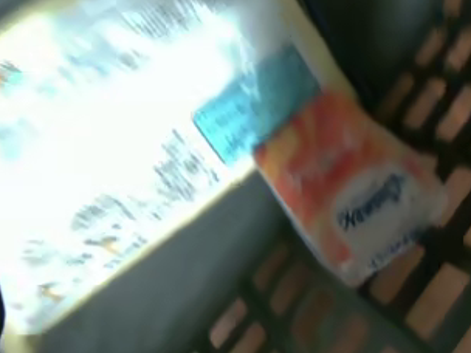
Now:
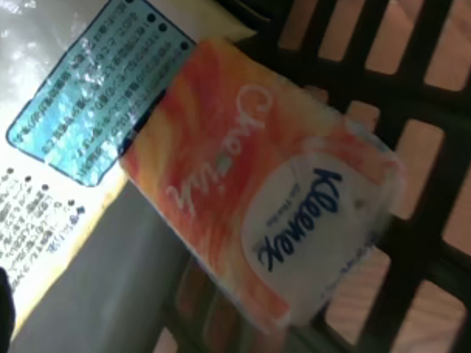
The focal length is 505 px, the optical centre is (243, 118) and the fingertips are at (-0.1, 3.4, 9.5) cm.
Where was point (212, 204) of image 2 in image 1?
[314, 187]
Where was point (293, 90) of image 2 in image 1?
[383, 129]
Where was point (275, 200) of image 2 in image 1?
[358, 188]
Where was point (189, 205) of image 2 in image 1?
[298, 186]
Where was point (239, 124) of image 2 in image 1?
[343, 143]
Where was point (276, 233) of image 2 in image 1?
[355, 207]
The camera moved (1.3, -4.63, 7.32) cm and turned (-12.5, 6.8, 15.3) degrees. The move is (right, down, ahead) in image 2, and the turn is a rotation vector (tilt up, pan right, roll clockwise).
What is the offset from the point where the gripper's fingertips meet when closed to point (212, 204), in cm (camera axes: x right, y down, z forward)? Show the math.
Match in image 1: (314, 187)
Lens distortion: small
Corrected for the turn = (314, 187) rotated by (12.5, -6.8, -15.3) degrees = (255, 64)
Shift in y = 64 - 204 = -140 px
Pixels from centre = 64 - 118 = -54 px
Depth = (focal length * move down - pixels from centre * move ahead) / shift = (505 * (-4.63) - (-54) * 7.32) / (-140) = (-2338.15 - (-395.28)) / (-140) = -1942.87 / (-140) = 13.9 cm
Right of the camera = (x - centre x) * depth / focal length = (212 - 243) * 13.9 / 505 = -0.9 cm
Down from the camera = (y - centre y) * depth / focal length = (204 - 118) * 13.9 / 505 = 2.4 cm
From the fingertips = (right, down, depth) - fingertips = (-0.9, 2.4, 13.9) - (-0.1, 3.4, 9.5) = (-0.8, -1.0, 4.4) cm
Between the fingers? no
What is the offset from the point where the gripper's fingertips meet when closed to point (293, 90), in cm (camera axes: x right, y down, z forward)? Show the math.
Match in image 1: (383, 129)
Lens distortion: small
Corrected for the turn = (383, 129) rotated by (12.5, -6.8, -15.3) degrees = (307, -10)
Shift in y = -10 - 90 = -100 px
Pixels from centre = -10 - 118 = -128 px
Depth = (focal length * move down - pixels from centre * move ahead) / shift = (505 * (-4.63) - (-128) * 7.32) / (-100) = (-2338.15 - (-936.96)) / (-100) = -1401.19 / (-100) = 14.0 cm
Right of the camera = (x - centre x) * depth / focal length = (293 - 243) * 14.0 / 505 = 1.4 cm
Down from the camera = (y - centre y) * depth / focal length = (90 - 118) * 14.0 / 505 = -0.8 cm
From the fingertips = (right, down, depth) - fingertips = (1.4, -0.8, 14.0) - (-0.1, 3.4, 9.5) = (1.5, -4.2, 4.5) cm
Between the fingers? no
